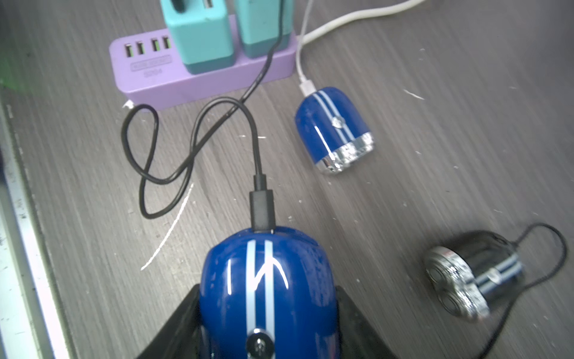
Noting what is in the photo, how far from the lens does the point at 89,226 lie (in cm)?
17.2

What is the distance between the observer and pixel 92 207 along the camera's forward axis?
174 millimetres

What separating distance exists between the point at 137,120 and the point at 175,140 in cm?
3.9

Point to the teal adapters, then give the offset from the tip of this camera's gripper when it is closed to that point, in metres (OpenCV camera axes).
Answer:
[202, 38], offset (-0.053, -0.144, 0.046)

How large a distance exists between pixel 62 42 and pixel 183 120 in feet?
0.47

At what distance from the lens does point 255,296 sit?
6.8 centimetres

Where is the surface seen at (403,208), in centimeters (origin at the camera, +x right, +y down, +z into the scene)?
(12.2, 2.6, 19.5)

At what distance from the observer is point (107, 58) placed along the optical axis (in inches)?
7.79

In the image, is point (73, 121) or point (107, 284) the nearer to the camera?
point (107, 284)

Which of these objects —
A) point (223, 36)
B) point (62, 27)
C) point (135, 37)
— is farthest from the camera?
point (62, 27)

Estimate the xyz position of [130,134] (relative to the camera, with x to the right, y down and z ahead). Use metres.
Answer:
(-0.136, -0.040, 0.187)

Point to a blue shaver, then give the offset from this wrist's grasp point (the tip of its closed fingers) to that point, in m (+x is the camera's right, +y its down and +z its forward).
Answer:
(266, 280), offset (-0.004, -0.019, -0.026)

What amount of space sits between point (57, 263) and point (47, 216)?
1.51 inches

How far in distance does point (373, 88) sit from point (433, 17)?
0.406 feet

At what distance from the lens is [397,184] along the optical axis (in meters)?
0.20

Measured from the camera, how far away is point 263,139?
7.71 inches

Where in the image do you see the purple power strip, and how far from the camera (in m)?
(202, 81), 0.176 m

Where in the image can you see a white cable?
(307,87)

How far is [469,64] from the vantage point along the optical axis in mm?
231

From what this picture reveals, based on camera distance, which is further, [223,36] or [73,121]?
[73,121]

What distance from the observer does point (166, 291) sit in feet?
0.55
